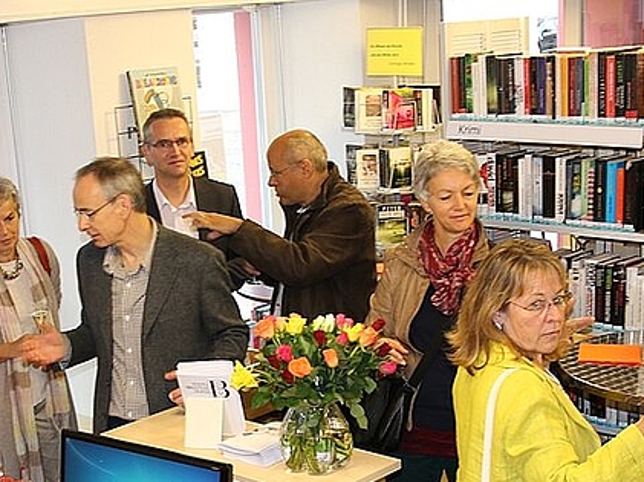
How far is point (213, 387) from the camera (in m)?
3.246
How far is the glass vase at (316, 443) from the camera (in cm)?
302.5
